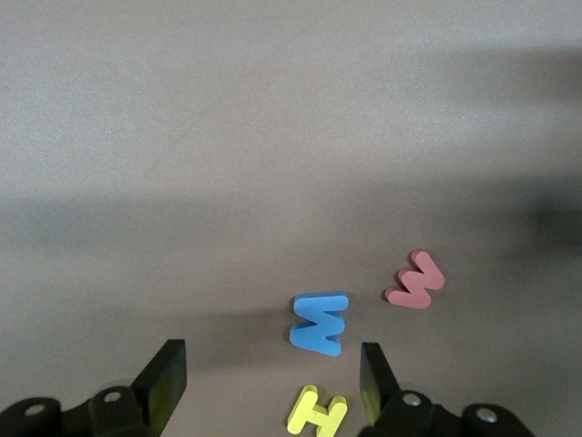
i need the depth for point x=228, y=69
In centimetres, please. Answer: It's roughly 20.2 cm from the lens.
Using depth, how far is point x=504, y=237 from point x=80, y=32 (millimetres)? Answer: roughly 263 mm
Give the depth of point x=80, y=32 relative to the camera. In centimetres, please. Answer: Maybe 19.7 cm.
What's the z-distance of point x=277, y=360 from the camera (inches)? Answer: About 9.0 in.
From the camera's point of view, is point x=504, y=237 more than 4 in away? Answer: Yep.
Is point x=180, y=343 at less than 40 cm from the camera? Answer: Yep.
